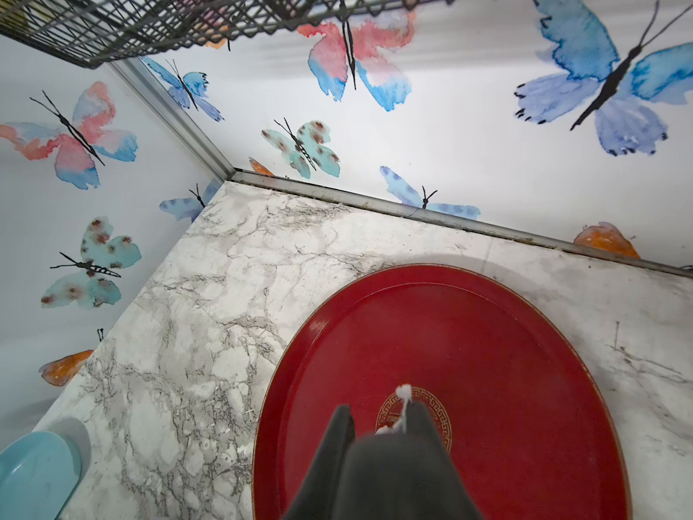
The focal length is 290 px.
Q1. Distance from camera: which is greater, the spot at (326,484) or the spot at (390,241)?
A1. the spot at (390,241)

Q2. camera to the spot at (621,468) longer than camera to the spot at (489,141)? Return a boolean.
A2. false

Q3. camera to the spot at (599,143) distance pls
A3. 0.218 meters

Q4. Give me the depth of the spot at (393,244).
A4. 0.376 meters

